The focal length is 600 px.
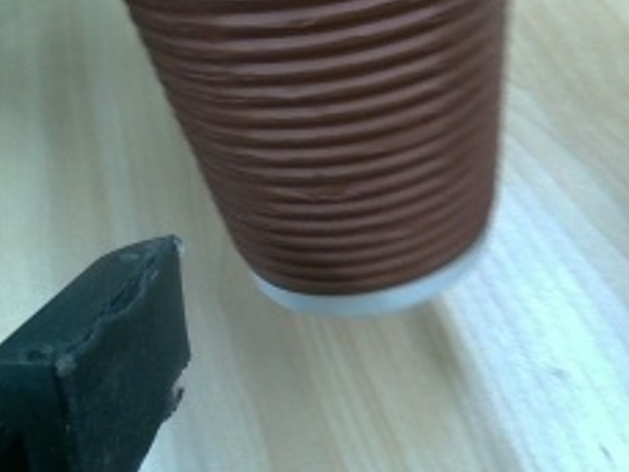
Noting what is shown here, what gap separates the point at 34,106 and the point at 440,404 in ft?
0.797

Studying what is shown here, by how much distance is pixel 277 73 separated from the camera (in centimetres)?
9.0

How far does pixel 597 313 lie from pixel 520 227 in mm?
40

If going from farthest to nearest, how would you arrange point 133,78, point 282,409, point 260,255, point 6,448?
1. point 133,78
2. point 282,409
3. point 260,255
4. point 6,448

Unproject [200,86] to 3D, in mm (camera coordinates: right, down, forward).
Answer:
(-18, -24, 98)

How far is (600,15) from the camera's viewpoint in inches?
9.96

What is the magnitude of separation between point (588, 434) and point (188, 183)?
0.577 ft

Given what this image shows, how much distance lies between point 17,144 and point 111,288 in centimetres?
24.6

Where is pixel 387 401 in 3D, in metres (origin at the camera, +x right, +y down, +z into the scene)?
(0.023, 0.051, 0.185)

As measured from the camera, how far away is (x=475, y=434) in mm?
173

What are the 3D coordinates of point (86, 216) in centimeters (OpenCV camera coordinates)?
(-9.3, -0.8, 25.7)

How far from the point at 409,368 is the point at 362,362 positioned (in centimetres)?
1.5

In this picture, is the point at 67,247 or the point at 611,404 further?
the point at 67,247

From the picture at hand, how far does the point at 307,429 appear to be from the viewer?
18.6 cm

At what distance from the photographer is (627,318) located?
18.0 centimetres

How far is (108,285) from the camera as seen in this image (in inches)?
3.12

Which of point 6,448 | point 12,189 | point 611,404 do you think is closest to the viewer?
point 6,448

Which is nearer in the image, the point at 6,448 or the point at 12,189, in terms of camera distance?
the point at 6,448

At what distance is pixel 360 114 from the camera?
0.094m

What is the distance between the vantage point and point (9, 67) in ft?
1.076

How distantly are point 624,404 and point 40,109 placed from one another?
284 millimetres

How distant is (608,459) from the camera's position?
0.161m

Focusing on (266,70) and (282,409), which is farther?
(282,409)
